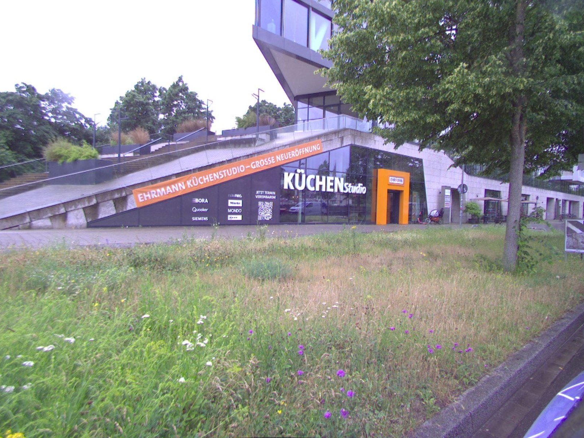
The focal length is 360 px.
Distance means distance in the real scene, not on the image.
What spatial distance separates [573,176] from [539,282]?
250ft

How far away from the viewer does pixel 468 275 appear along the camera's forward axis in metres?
6.63

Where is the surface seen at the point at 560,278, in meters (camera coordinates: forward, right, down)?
(7.18, 5.14, 1.11)

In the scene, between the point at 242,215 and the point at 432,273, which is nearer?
the point at 432,273

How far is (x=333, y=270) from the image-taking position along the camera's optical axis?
6813 millimetres

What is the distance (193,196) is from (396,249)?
10.9 metres

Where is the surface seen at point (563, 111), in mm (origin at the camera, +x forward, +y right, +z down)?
(8484, 6169, -2367)

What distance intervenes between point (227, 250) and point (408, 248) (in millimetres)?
5344

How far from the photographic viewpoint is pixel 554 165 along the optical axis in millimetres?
17162

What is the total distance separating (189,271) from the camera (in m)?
6.23

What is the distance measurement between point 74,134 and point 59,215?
33.3 metres

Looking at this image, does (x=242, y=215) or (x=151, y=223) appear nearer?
(x=151, y=223)

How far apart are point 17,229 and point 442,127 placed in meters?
15.2

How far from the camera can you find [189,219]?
57.7 feet

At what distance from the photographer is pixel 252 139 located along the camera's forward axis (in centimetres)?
2251

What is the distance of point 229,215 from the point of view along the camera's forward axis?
1902cm

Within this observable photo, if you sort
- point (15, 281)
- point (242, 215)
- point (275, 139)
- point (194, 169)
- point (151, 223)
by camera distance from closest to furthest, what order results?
point (15, 281) < point (151, 223) < point (194, 169) < point (242, 215) < point (275, 139)

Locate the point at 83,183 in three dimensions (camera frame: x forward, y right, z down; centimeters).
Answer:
(1493, -882, -146)

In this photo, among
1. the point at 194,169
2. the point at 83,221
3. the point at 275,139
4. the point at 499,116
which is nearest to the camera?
the point at 499,116

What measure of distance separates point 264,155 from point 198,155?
4.44 m

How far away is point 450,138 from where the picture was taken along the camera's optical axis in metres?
8.52

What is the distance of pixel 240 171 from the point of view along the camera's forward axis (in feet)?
63.3

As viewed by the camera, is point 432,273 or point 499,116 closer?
point 432,273
